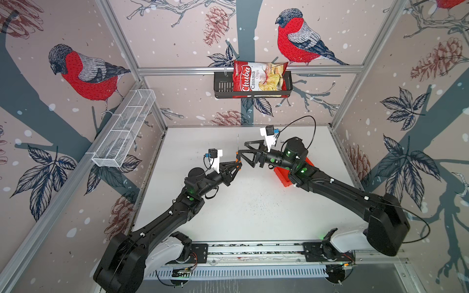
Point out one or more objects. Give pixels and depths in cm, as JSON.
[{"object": "red cassava chips bag", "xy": [255, 77], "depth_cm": 88.8}]
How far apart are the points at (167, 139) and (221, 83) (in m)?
0.541
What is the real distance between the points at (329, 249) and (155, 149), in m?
1.090
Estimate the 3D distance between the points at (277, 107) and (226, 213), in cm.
72.7
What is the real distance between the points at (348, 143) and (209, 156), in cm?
92.0
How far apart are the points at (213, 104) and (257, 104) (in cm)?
28.5
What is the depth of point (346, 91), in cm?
107.1
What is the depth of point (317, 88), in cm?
106.9
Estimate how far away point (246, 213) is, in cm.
85.9
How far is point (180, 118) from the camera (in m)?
1.232
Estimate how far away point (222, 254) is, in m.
0.759
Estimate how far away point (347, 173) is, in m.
1.007
